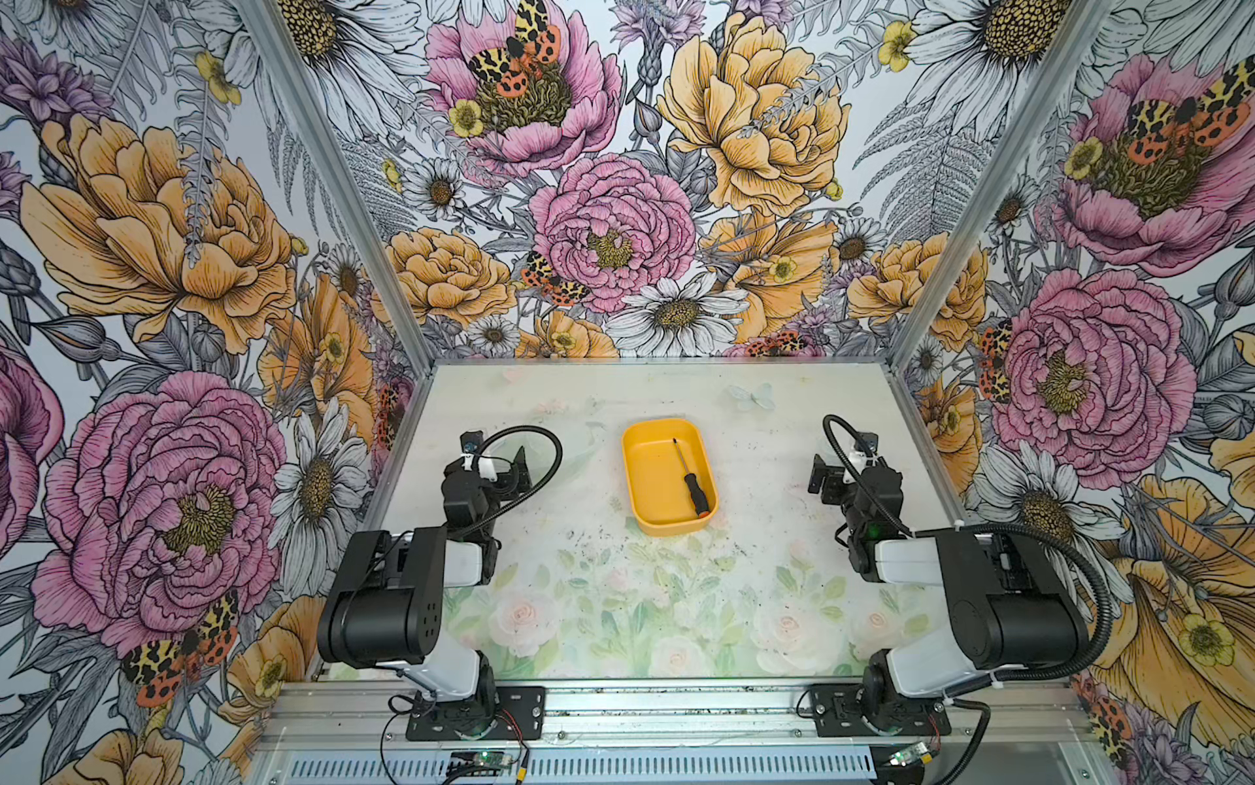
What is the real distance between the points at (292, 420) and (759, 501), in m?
0.84
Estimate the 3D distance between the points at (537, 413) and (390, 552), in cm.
61.8
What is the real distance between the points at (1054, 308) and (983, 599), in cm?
59.9
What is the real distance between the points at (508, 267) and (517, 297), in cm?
8.0
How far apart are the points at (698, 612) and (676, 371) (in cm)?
58.0
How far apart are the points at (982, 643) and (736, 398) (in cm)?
75.6
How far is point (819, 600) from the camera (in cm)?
86.8
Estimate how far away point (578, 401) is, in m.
1.16
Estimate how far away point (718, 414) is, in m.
1.14
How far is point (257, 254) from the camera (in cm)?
73.1
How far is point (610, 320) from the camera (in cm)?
118.1
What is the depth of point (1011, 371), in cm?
90.2
